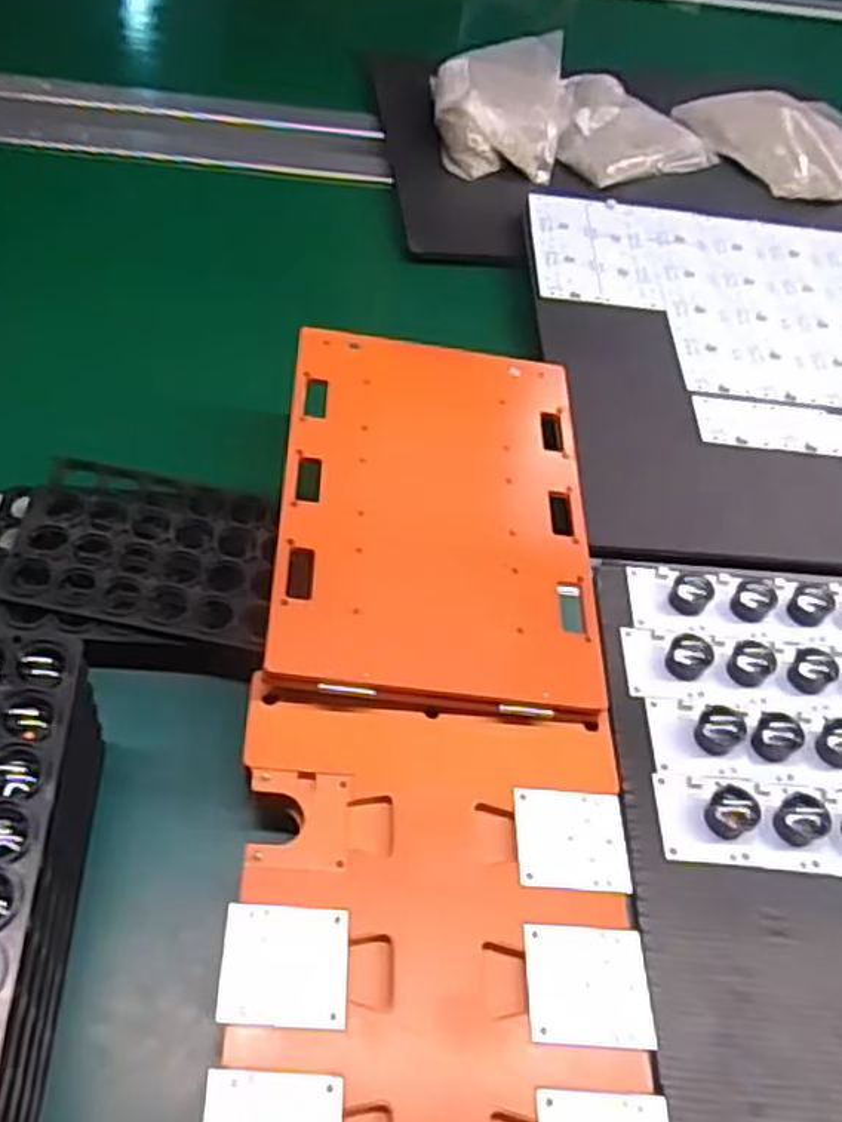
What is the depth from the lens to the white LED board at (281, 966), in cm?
35.1
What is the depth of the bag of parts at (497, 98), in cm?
81.9
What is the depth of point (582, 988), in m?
0.355
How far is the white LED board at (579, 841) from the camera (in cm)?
39.6
